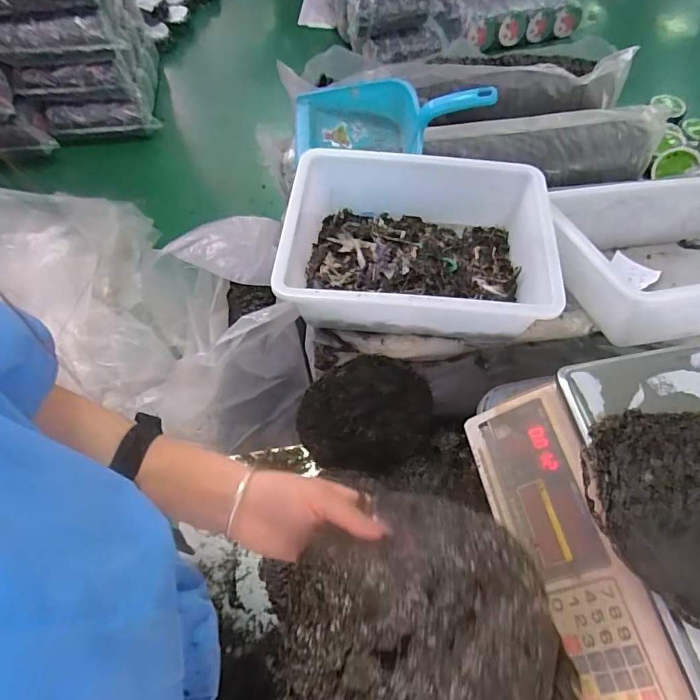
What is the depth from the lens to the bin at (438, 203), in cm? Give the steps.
Edge pixels: (272, 266), (565, 287)
Actual size across the view: about 41.2 cm
Size in the image = sqrt((565 - 272)^2 + (287 - 266)^2) = 294 px
Focal length: about 480 px
Depth = focal length * actual size / size in the image = 480 * 41.2 / 294 = 67.3 cm
